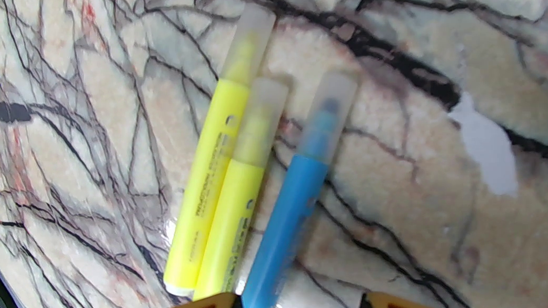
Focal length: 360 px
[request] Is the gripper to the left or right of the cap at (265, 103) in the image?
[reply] Right
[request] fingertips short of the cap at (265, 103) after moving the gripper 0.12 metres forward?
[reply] No
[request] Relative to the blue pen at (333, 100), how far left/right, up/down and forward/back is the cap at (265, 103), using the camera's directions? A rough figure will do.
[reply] 0.03 metres left, then 0.00 metres down, then 0.00 metres back
